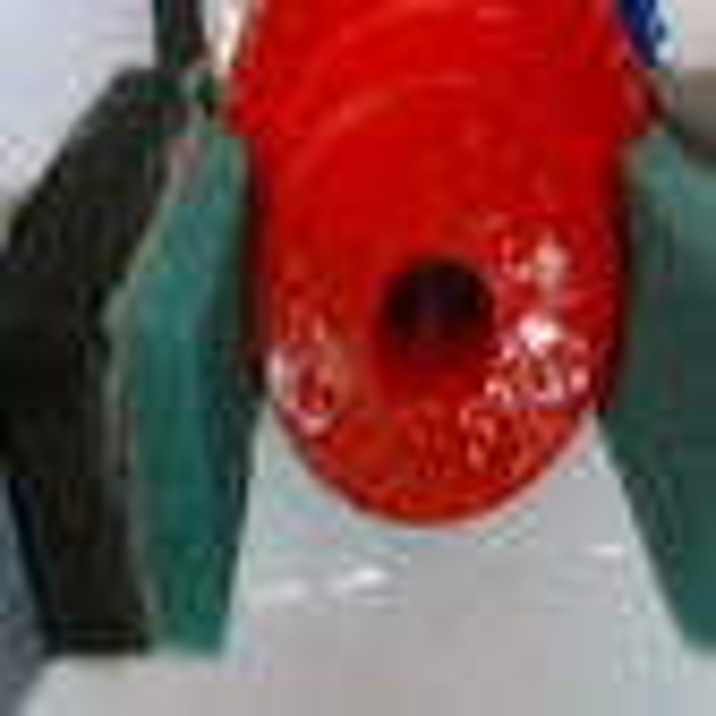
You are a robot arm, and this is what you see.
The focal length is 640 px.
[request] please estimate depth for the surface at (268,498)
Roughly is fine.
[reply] 31 cm
